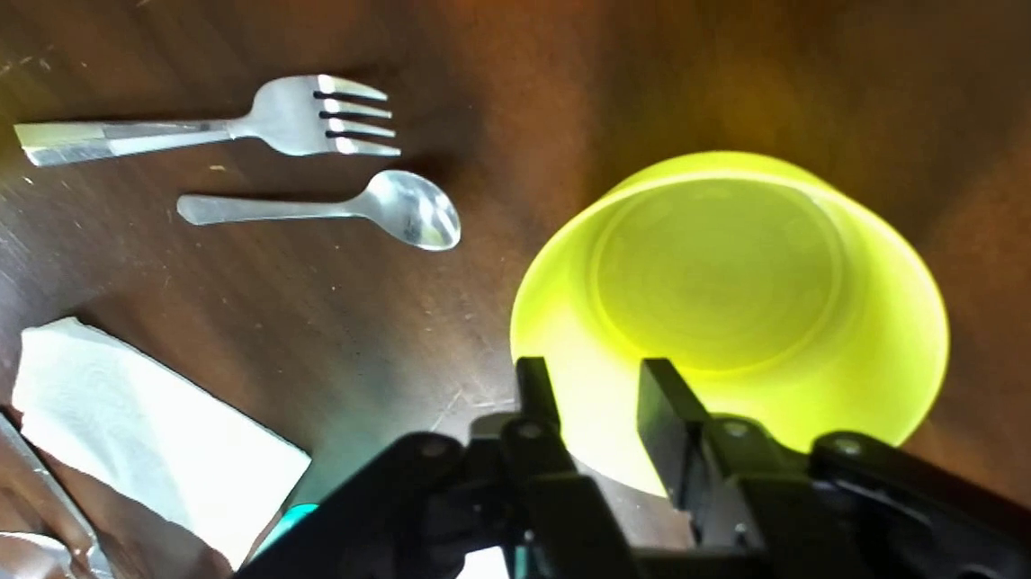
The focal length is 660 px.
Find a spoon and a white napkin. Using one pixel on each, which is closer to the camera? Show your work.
Spoon: at (401, 200), depth: about 24.9 cm
White napkin: at (121, 419), depth: about 38.5 cm
Compare the depths: 24.9 < 38.5
Answer: spoon
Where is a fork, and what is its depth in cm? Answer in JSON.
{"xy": [301, 109], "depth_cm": 24.0}
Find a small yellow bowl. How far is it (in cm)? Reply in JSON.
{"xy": [725, 271], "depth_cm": 23.0}
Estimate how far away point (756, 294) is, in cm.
23.2
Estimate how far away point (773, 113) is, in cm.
20.0
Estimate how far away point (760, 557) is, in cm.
9.1
